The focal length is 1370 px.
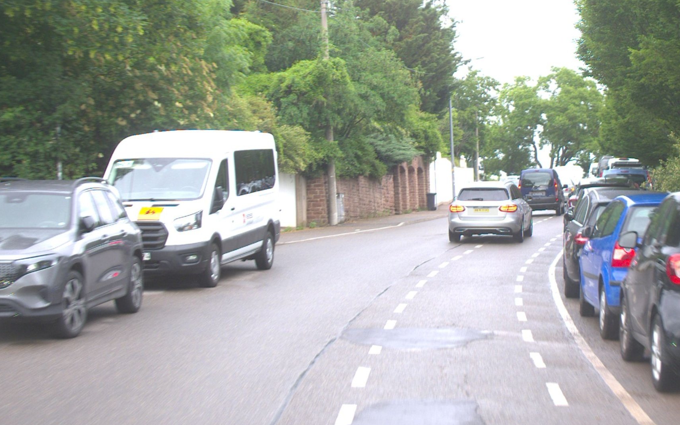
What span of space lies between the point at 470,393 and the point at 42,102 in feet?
57.3

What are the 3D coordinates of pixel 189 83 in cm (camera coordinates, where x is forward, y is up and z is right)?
(2934, 274, -323)

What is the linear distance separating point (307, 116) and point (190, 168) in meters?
26.6

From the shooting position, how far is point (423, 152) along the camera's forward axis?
202 ft

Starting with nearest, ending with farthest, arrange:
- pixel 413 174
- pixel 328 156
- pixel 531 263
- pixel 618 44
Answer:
1. pixel 531 263
2. pixel 618 44
3. pixel 328 156
4. pixel 413 174

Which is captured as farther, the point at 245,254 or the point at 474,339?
the point at 245,254

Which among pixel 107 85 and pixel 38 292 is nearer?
pixel 38 292

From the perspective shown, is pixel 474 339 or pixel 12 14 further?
pixel 12 14

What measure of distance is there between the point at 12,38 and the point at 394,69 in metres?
28.4

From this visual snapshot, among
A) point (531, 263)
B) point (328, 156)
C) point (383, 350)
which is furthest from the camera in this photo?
point (328, 156)

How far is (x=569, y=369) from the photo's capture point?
458 inches

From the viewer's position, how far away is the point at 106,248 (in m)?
15.1

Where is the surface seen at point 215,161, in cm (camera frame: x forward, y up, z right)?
(2171, 81, -197)

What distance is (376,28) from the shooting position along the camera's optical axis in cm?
6489

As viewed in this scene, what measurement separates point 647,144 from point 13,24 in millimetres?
57442

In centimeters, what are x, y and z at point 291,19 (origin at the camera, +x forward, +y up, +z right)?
(5832, 818, -206)

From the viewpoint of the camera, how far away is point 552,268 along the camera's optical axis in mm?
24540

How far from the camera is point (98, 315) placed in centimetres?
1453

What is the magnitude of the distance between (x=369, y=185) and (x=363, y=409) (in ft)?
148

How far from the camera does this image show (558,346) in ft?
44.0

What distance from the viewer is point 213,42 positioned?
2739cm

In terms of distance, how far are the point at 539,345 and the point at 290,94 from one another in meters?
36.3

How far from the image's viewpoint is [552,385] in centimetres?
1098
